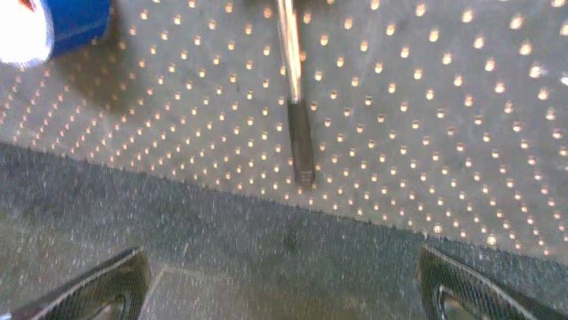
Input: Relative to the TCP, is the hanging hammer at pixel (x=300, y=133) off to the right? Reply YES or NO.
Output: YES
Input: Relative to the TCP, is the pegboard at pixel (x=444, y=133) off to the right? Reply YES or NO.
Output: YES
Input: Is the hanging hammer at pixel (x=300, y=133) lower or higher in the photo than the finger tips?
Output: In the photo, the hanging hammer at pixel (x=300, y=133) appears higher than the finger tips.
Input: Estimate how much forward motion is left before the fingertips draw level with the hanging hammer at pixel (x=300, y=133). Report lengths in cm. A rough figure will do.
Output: Estimated 15 cm.
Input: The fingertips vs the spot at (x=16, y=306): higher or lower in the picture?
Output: In the picture, the fingertips appear higher than the spot at (x=16, y=306).
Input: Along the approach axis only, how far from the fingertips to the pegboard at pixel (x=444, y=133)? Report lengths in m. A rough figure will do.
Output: It's 0.13 m.
